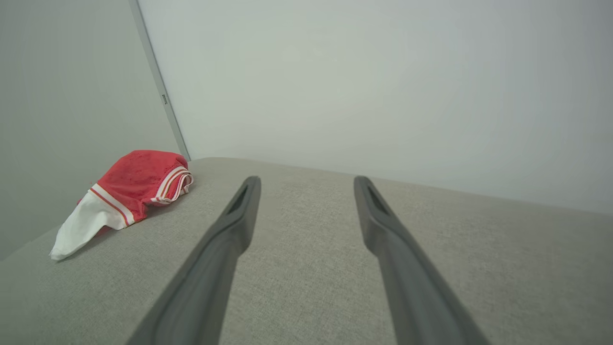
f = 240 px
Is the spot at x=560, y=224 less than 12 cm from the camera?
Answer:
no
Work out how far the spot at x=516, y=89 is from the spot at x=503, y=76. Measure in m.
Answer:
roughly 0.03 m
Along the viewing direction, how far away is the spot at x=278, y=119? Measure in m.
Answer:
roughly 0.70 m
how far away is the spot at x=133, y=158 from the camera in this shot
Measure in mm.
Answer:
roughly 421 mm
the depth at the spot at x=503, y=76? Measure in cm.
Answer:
roughly 41 cm
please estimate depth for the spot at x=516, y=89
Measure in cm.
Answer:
roughly 41 cm
